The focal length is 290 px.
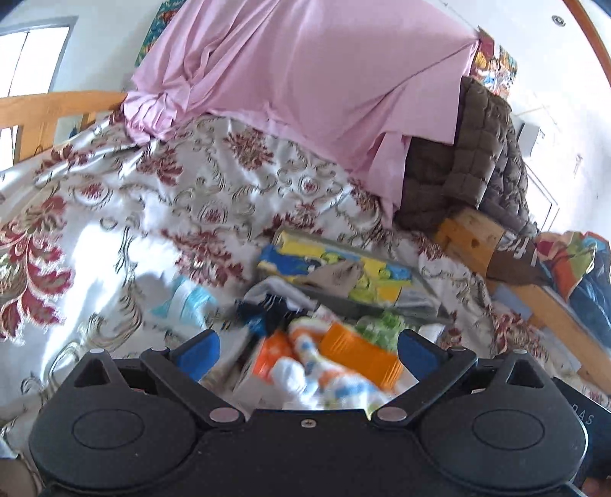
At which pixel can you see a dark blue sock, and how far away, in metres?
(264, 317), 0.325 metres

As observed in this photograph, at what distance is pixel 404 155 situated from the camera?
2.954ft

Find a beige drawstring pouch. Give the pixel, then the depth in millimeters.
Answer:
(337, 273), 505 millimeters

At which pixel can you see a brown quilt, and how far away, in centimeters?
(477,153), 75.6 centimeters

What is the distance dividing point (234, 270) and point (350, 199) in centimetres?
46.8

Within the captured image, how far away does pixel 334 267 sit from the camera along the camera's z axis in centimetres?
51.7

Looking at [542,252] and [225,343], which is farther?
[542,252]

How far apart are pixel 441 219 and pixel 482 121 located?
0.390 meters

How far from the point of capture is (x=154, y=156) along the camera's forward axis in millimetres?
599

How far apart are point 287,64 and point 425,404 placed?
1180 mm

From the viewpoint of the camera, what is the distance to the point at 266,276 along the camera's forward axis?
44.6cm

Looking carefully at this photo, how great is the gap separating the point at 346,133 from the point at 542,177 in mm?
1503

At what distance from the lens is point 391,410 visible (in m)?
0.061

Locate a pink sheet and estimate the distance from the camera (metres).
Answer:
(306, 77), 0.967 metres

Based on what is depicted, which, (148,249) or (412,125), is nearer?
(148,249)

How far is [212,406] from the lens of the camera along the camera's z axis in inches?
2.45

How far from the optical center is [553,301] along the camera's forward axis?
478 millimetres

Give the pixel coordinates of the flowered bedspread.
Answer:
(115, 214)

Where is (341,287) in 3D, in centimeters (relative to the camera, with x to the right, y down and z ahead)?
(5.5, 3.9, 47.7)

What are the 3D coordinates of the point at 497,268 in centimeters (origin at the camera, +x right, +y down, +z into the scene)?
(49.8, 1.3, 64.2)

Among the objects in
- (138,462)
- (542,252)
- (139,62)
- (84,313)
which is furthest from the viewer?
(139,62)

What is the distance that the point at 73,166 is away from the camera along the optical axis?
33.1 centimetres
